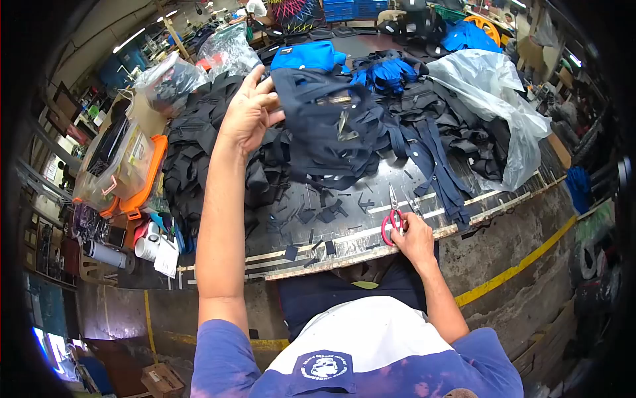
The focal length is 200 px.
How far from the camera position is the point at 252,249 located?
1.886 ft

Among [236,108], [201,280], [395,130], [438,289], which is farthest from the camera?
[395,130]

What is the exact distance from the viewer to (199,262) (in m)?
0.282

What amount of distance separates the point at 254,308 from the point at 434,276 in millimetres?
1188

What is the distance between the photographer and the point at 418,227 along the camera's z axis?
44.5cm

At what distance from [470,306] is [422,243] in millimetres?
1057

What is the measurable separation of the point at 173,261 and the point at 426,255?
79.9cm

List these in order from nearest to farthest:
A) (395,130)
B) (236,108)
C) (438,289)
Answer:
1. (236,108)
2. (438,289)
3. (395,130)

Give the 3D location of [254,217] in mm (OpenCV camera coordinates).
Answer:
(-201, 29, 587)

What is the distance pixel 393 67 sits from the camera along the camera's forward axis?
0.642 metres

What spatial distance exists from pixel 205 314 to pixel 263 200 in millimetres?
381

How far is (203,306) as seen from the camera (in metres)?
0.274

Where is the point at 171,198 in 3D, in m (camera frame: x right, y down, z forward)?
(-0.516, -0.031, 0.557)

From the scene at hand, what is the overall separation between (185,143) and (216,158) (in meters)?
0.365

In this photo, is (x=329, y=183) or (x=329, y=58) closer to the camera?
(x=329, y=183)

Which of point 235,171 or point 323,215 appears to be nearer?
point 235,171

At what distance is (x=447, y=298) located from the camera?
362mm

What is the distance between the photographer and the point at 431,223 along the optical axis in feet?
1.731

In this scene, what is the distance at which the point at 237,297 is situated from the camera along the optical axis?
314mm

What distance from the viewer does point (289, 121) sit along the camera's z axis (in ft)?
1.087

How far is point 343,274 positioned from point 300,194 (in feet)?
2.289

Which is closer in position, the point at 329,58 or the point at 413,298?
the point at 413,298

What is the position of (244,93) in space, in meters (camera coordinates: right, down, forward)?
(-0.123, -0.183, 0.270)
